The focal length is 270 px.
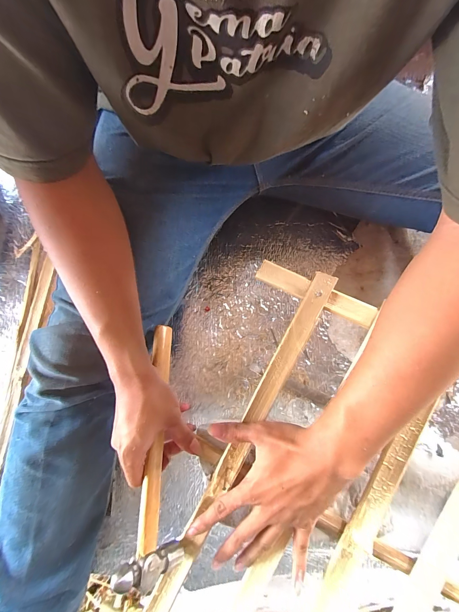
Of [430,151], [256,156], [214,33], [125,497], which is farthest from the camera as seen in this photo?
[125,497]

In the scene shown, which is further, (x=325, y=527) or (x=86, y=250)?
(x=325, y=527)

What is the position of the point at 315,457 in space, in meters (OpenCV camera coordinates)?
(0.083, 0.146, 0.258)

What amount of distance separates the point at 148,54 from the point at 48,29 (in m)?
0.066

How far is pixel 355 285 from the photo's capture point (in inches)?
18.08

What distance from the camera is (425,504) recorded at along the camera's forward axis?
378 millimetres

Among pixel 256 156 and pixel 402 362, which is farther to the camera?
pixel 256 156

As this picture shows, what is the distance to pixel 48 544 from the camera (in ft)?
1.127

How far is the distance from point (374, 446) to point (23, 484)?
0.410 metres

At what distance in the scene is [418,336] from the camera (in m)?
0.211

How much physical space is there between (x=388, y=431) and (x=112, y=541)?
0.438 meters

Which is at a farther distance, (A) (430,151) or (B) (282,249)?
(B) (282,249)

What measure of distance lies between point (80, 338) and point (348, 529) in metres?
0.369

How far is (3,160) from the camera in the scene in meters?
0.237

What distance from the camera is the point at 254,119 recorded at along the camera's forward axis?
27.0cm

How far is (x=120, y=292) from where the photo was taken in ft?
0.941

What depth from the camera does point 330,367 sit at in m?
0.434

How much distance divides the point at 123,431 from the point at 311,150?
0.418 meters

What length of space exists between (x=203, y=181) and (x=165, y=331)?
0.207 metres

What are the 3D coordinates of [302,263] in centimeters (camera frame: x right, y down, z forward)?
(12.6, -7.5, 46.5)

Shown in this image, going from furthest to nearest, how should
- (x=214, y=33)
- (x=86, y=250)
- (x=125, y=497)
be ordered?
1. (x=125, y=497)
2. (x=86, y=250)
3. (x=214, y=33)

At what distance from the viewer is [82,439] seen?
0.354m

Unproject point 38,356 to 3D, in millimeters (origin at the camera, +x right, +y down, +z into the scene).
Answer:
(-225, 59, 314)
